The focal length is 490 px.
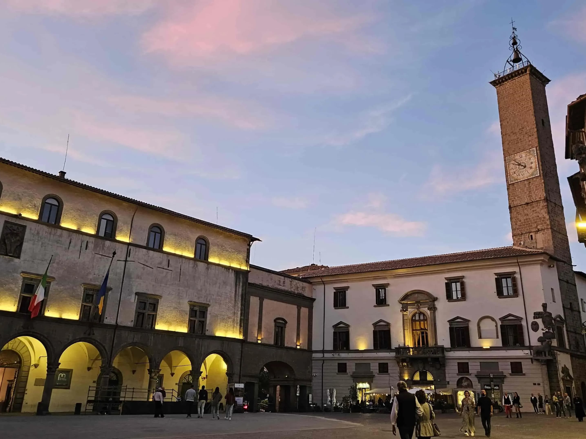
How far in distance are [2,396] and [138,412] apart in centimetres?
771

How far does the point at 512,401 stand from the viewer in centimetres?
3310

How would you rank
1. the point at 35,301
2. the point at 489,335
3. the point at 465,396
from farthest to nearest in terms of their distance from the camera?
the point at 489,335
the point at 35,301
the point at 465,396

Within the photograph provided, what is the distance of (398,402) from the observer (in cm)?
966

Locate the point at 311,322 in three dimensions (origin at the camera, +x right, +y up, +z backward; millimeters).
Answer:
(1691, -9145, -43786)

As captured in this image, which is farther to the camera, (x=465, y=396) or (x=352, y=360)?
(x=352, y=360)

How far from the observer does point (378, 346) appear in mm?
40394

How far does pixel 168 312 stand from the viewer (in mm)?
32016

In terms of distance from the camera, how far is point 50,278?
89.1 feet

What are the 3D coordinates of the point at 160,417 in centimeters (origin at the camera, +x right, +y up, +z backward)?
(-629, -945, -2367)

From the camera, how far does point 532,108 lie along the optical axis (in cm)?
4471

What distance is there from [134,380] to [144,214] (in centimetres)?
1068

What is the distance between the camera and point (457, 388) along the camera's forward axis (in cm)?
3610

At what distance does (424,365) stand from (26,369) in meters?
27.0

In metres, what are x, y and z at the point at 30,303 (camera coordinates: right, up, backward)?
(-13.53, -4.34, -25.79)

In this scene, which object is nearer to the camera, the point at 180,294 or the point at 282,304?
the point at 180,294

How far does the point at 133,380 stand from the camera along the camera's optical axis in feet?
104

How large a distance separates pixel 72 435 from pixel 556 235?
38973 millimetres

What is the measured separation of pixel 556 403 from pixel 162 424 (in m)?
23.1

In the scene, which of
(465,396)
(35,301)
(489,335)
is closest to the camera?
(465,396)

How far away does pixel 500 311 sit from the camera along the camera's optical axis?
36.1 meters

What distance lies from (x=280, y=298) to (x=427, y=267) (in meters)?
12.2
